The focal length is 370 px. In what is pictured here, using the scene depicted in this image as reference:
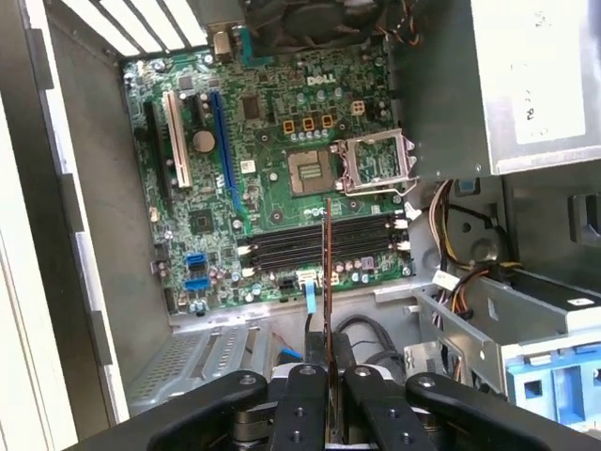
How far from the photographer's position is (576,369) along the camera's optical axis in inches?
8.79

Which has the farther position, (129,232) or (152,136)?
(152,136)

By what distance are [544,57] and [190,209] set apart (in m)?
0.297

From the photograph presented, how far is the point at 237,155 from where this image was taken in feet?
1.160

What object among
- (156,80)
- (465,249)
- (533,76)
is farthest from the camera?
(465,249)

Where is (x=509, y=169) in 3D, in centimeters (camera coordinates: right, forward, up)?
(12.5, 22.1, 3.6)

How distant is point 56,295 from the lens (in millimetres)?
203

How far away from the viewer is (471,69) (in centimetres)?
22.4

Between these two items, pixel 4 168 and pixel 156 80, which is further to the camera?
pixel 156 80

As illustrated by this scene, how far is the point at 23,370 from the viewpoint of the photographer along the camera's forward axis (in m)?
0.373

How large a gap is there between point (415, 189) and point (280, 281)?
164 millimetres

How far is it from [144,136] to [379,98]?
0.225 meters

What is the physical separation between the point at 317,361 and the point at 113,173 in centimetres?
24.7

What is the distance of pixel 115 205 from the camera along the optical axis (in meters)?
0.296

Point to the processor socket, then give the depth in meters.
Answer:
(311, 172), 0.357 meters

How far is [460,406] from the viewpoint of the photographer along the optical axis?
0.094m

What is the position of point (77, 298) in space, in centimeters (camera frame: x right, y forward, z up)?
(-12.4, 20.4, -3.8)

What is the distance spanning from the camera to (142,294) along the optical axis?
0.316m

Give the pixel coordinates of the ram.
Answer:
(328, 281)
